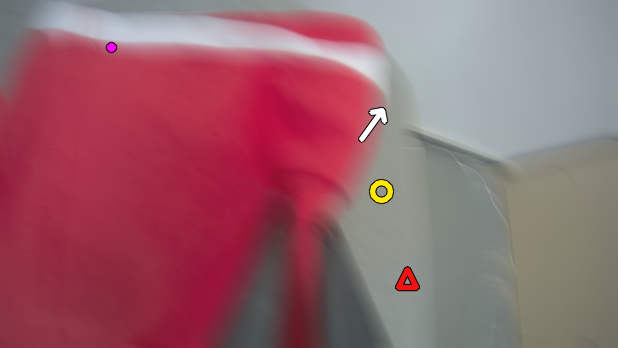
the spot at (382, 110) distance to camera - 259 mm
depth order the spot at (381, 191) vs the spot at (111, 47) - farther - the spot at (381, 191)
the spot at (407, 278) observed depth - 201 mm
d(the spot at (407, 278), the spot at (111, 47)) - 274 mm
